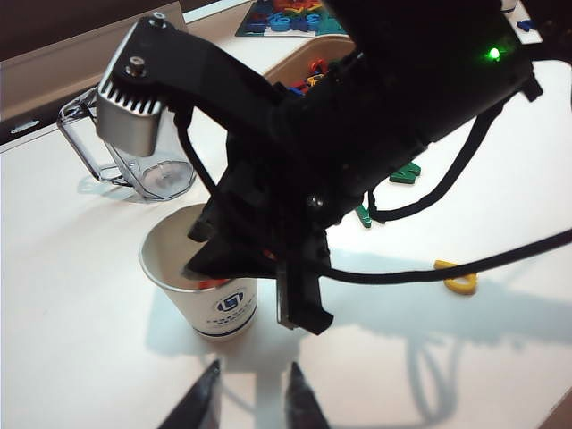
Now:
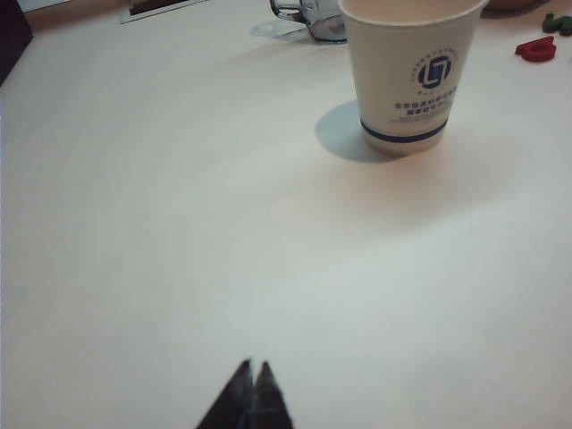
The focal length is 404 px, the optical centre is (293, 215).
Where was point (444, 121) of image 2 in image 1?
[252, 312]
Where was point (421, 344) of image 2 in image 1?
out of view
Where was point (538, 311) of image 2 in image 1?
out of view
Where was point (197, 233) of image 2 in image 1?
out of view
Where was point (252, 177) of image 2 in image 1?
[89, 396]
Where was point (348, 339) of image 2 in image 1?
out of view
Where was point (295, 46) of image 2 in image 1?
[124, 205]
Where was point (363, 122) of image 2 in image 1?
[187, 319]
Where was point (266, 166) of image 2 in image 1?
[103, 379]
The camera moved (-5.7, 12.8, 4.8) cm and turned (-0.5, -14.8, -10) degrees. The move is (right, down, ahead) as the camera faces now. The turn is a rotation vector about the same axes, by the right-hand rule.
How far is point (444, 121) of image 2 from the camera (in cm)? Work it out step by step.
In image 1: (252, 312)
Lens distortion: small
Corrected for the turn = (252, 312) rotated by (0.5, 14.8, 10) degrees = (340, 309)
Shift in y = 309 - 121 = 188 px
Pixels from centre = 309 - 215 = 94 px
Depth = (focal length * move down - pixels from centre * move ahead) / shift = (404 * 12.8 - 94 * 4.8) / 188 = (5171.2 - 451.2) / 188 = 4720 / 188 = 25.1 cm
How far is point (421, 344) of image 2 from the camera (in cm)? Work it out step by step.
In image 1: out of view, so can't triangulate
Depth by eye ≈ 17.4 cm
